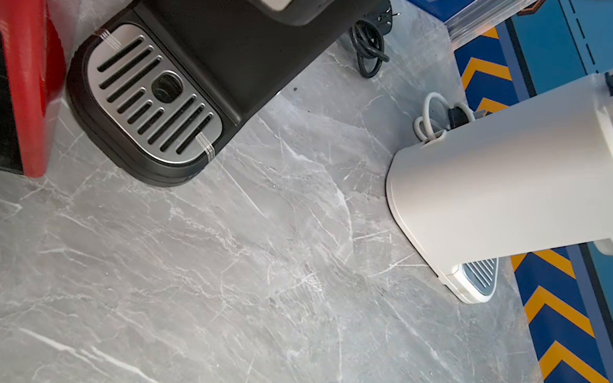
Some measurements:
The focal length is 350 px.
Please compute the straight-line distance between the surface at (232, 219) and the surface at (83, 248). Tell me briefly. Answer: About 11.7 centimetres.
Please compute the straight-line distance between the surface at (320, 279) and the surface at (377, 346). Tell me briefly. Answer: About 9.2 centimetres.
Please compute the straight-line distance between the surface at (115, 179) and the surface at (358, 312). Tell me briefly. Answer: About 25.6 centimetres.
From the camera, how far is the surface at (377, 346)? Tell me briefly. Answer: That's 36.6 centimetres.
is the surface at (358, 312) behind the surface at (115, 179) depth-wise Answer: yep
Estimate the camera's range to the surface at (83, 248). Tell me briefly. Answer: It's roughly 20.3 centimetres from the lens.
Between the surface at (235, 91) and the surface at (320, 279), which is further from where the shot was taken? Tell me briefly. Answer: The more distant is the surface at (320, 279).
